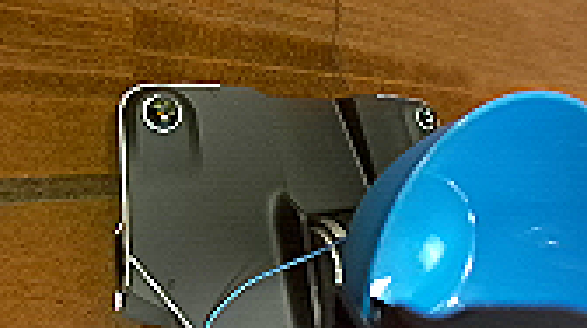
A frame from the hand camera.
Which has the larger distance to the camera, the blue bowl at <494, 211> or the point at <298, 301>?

The point at <298, 301> is farther.

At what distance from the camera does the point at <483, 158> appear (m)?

About 0.173 m from the camera.

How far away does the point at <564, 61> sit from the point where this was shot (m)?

1.456 m or so.

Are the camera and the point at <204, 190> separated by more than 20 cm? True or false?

True.

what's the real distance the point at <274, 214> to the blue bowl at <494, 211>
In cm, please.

Roughly 33.7 cm.

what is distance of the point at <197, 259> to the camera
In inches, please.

The camera is 16.6 in from the point at <197, 259>.

